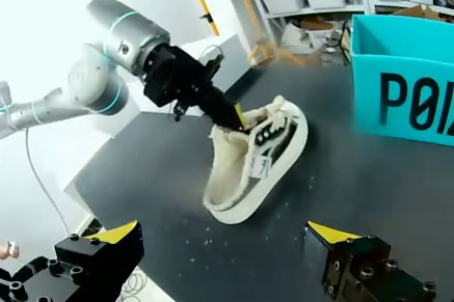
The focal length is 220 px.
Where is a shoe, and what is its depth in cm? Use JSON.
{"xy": [251, 160], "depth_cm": 31.4}
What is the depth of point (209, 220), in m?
0.350
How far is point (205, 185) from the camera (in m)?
0.413
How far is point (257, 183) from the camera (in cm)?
33.3
